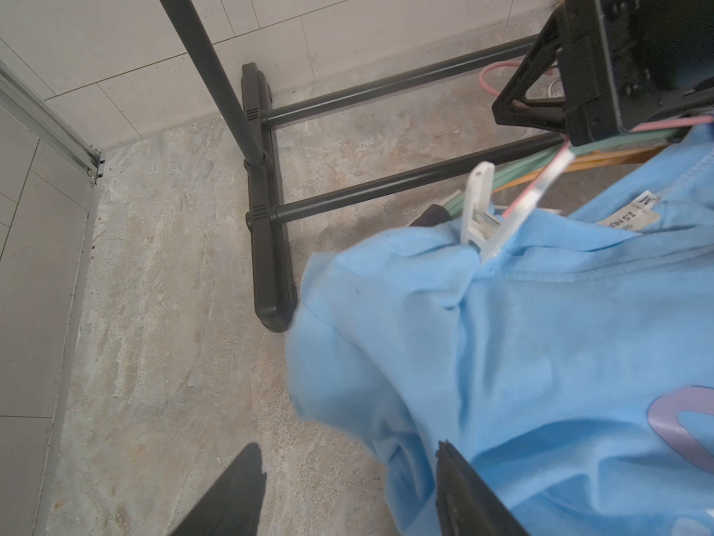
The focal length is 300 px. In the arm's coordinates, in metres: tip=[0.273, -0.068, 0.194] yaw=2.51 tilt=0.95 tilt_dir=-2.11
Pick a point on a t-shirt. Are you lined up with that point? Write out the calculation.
T-shirt: pixel (583, 348)
Spot straight below the gripper: (378, 446)
Offset right in the image: about 0.112 m
Offset up in the image: about 0.042 m
Image right, in the arm's axes = (cos(yaw), sin(yaw)) = (cos(2.51), sin(2.51)) = (-0.807, 0.590)
Image up, in the arm's axes = (-sin(yaw), cos(yaw)) = (-0.590, -0.807)
Move = offset right * image right + offset up * image up = 0.112 * (-0.807, 0.590) + 0.042 * (-0.590, -0.807) = (-0.115, 0.032) m
Target = tip + move = (0.273, -0.068) + (-0.115, 0.032) = (0.158, -0.036) m
Length of the move = sqrt((-0.115)^2 + 0.032^2) = 0.119 m
Lined up (within 0.02 m)? 0.119 >= 0.02, so no
